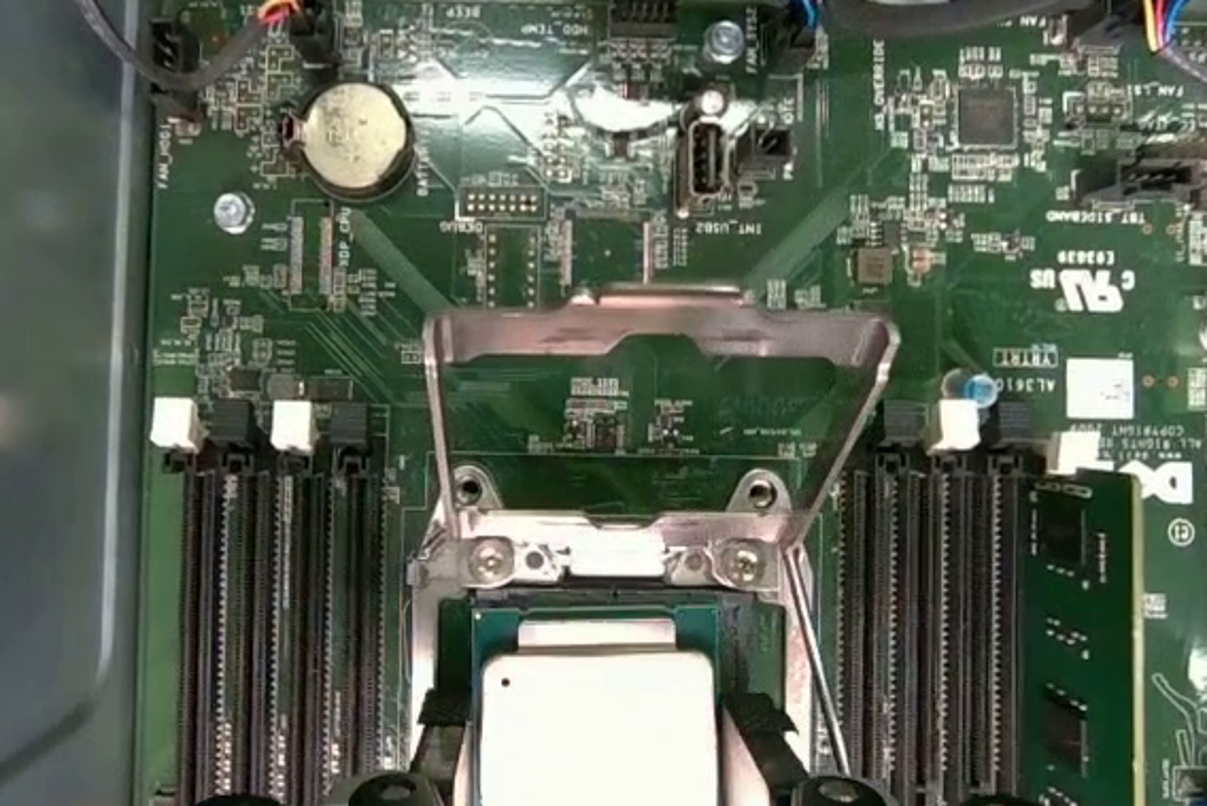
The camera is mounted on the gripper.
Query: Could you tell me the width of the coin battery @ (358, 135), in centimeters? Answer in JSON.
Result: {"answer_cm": 2.2}
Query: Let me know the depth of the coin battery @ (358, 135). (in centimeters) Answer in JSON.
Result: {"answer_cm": 15.7}
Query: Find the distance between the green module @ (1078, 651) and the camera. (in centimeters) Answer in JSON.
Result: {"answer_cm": 14.0}
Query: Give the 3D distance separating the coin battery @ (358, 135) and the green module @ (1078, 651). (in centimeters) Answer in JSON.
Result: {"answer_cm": 15.5}
